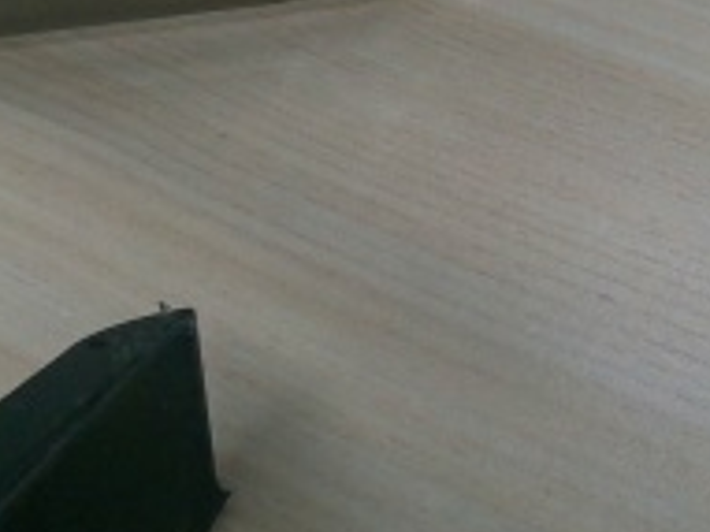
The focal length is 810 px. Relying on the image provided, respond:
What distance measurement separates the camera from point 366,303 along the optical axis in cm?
11.3

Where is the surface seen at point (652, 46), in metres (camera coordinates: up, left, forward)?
(0.036, -0.048, 0.127)

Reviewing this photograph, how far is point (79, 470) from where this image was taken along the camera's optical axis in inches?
2.64

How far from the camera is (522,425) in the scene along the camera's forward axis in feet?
0.33

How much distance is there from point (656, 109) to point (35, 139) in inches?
3.80

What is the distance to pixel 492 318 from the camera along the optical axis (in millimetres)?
109

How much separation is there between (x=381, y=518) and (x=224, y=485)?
20mm

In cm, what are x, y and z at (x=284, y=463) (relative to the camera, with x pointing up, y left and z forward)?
(-2.5, 0.8, 10.4)

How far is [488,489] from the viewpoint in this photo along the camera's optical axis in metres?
0.10

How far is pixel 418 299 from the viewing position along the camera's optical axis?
0.11 m

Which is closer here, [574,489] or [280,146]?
[574,489]

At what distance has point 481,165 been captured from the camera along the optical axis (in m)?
0.12

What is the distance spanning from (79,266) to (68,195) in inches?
0.50

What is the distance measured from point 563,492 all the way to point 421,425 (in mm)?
20

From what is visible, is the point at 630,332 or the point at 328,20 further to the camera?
the point at 328,20

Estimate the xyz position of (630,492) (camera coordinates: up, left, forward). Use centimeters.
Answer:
(-2.8, -3.4, 9.4)

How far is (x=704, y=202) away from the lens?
0.365ft

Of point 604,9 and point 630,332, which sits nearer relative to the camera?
point 630,332

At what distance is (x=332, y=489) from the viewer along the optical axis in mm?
102

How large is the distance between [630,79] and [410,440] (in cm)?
6.7
